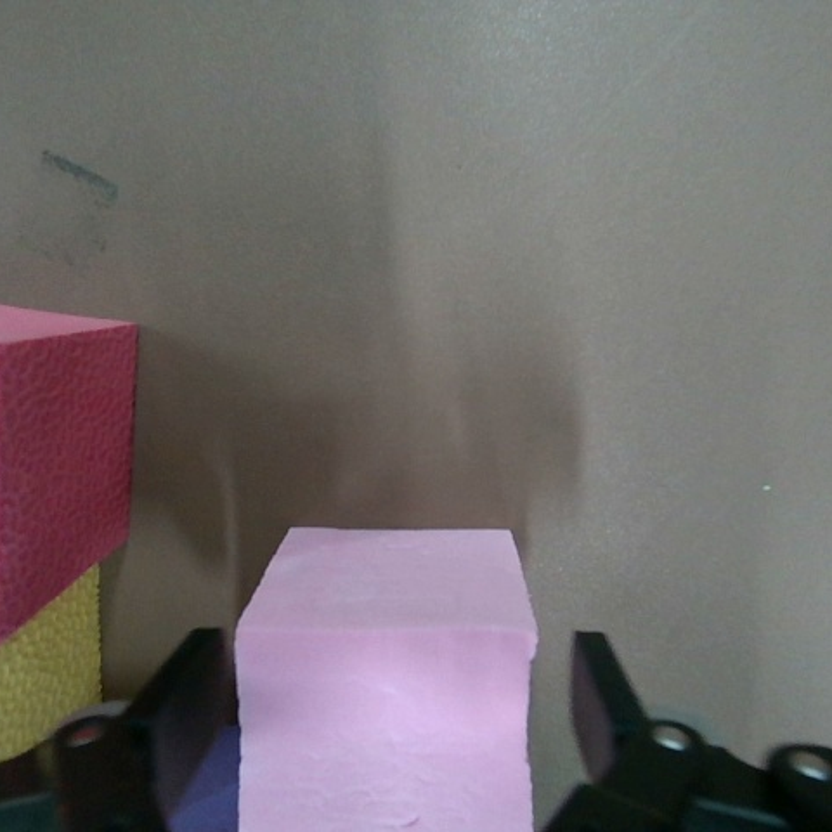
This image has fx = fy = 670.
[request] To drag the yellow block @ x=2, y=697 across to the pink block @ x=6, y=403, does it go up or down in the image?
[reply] up
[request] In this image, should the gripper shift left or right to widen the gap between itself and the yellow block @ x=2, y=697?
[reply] right
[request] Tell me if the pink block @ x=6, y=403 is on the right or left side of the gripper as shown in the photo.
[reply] left
